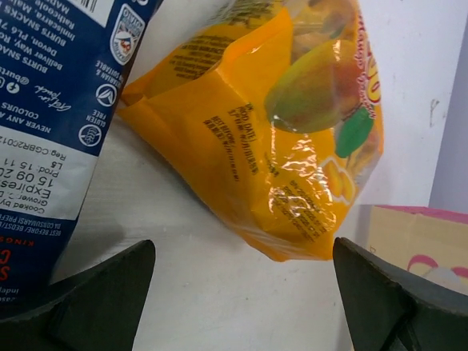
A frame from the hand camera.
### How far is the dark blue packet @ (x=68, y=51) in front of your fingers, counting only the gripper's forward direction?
About 1.4 centimetres, forward only.

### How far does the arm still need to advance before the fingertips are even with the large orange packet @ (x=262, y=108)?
Roughly 2.9 centimetres.

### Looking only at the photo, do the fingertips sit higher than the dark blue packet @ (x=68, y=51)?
No.

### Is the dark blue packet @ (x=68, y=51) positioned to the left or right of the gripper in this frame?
Left, no doubt.

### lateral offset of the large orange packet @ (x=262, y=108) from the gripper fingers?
From here, 0.9 centimetres to the right.

